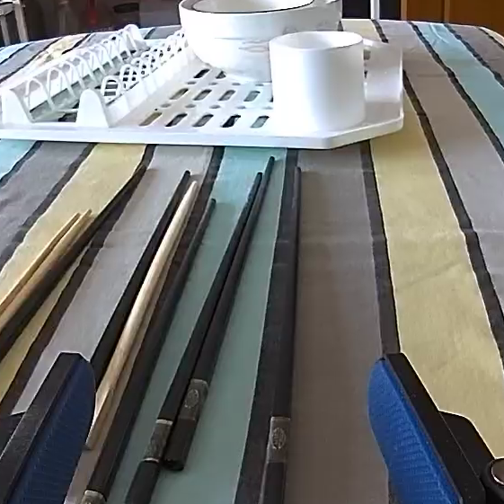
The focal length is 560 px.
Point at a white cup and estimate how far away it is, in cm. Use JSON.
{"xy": [318, 70], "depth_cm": 35.9}
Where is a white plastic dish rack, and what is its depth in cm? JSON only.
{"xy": [153, 75], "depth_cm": 50.2}
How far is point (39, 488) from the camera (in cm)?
7.9
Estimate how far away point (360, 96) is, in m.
0.380
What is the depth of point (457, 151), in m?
0.373
